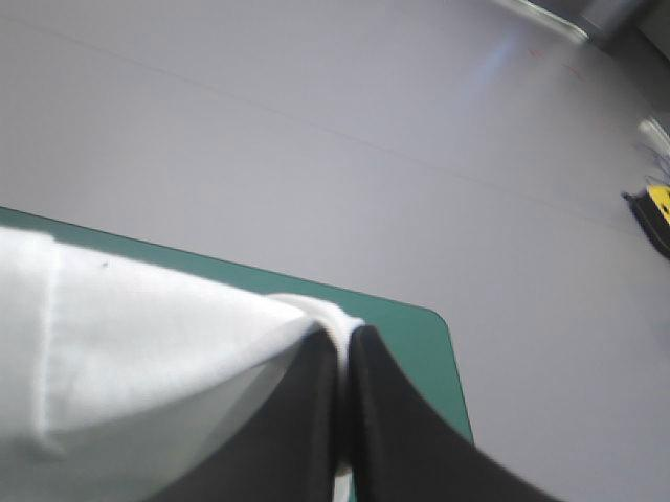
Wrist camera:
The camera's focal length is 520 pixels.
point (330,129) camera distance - 102cm
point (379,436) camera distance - 7cm
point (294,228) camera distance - 78cm
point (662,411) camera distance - 89cm
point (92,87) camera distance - 80cm
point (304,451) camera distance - 7cm
